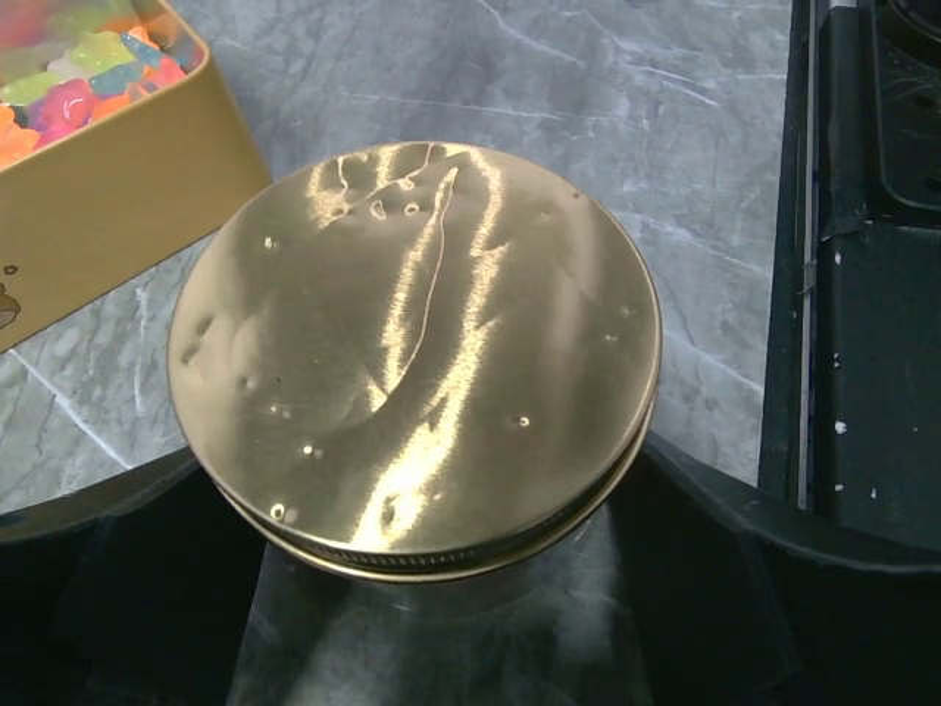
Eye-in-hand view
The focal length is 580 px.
- Relative to my fingertips, how far to the side is the black rail (inches)?
= right 4.9
- Along the gripper's forward direction, how far do the fingertips have left to the black rail (inches)? Number only.
= 1.7
- From fingertips to the gold screw lid, what's the distance (inches)? Number only.
= 2.5
